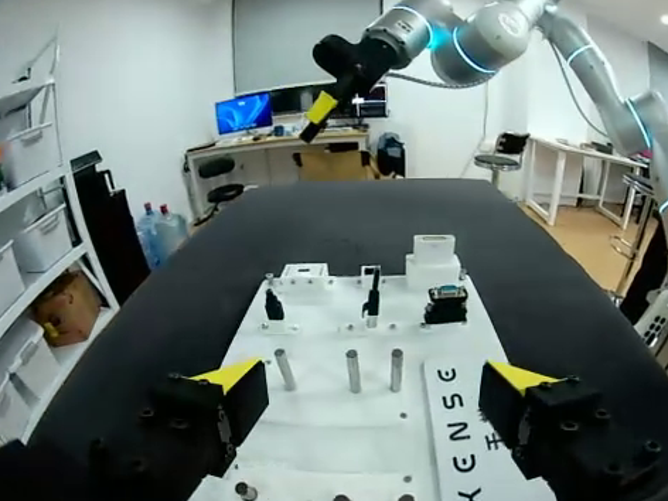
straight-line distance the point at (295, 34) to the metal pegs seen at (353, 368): 133.6 inches
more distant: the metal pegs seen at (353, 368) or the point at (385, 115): the point at (385, 115)
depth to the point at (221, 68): 103.5 inches
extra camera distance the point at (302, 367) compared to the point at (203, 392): 6.5 inches
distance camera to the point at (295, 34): 101.0 inches
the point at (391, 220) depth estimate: 21.0 inches
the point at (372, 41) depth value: 15.0 inches
